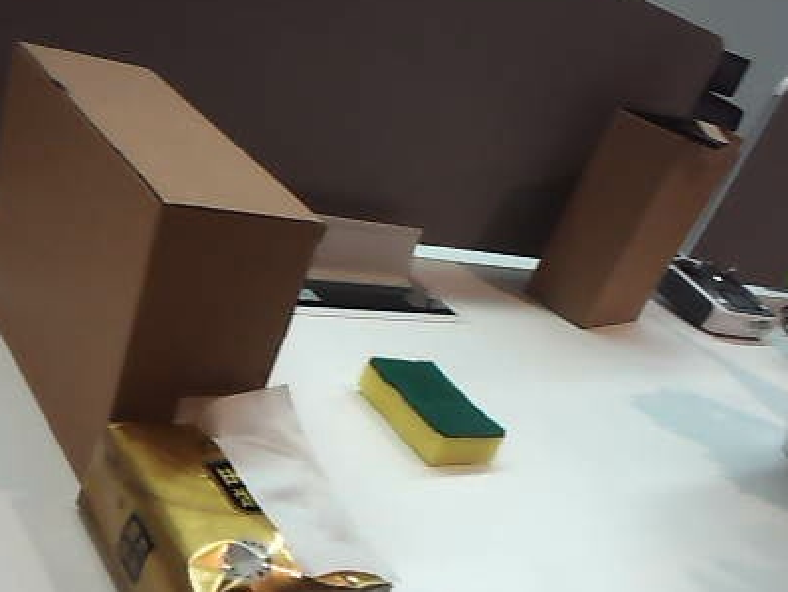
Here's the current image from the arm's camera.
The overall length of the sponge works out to 12 cm.
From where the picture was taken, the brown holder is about 103 cm away.
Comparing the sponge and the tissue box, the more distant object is the sponge.
